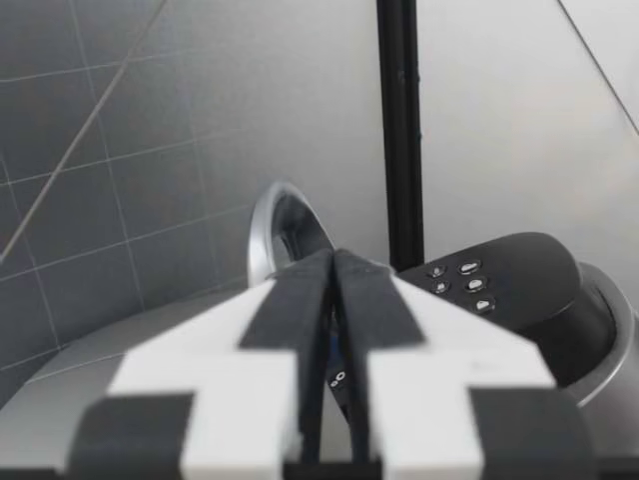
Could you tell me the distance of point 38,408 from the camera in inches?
11.37

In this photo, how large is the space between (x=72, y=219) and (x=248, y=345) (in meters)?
0.307

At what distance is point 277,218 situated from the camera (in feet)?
0.801

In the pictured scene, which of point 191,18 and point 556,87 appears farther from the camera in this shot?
point 556,87

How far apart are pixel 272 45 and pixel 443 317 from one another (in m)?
0.334

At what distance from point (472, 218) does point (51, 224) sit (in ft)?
1.048

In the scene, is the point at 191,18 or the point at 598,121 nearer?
the point at 191,18

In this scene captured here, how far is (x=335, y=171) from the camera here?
17.32 inches

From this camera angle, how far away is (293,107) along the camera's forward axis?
15.96 inches

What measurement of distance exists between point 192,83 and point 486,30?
234 millimetres

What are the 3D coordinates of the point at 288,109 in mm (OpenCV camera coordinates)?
(-32, -80, 403)

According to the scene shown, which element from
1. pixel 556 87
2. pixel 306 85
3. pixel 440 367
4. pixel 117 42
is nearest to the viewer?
pixel 440 367

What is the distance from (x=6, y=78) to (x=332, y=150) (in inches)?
7.93

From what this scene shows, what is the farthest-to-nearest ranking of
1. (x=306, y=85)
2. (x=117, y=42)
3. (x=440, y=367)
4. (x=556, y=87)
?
1. (x=556, y=87)
2. (x=306, y=85)
3. (x=117, y=42)
4. (x=440, y=367)

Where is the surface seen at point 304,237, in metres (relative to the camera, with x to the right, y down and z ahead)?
(-0.016, 0.000, 0.285)

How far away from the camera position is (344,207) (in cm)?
45.3

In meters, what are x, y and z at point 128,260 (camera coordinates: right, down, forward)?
(-0.122, 0.014, 0.370)

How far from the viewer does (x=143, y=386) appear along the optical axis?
0.061 meters

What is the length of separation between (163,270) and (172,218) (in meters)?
0.033

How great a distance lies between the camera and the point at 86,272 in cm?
35.8

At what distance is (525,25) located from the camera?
49.5 cm

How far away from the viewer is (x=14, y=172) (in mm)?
323
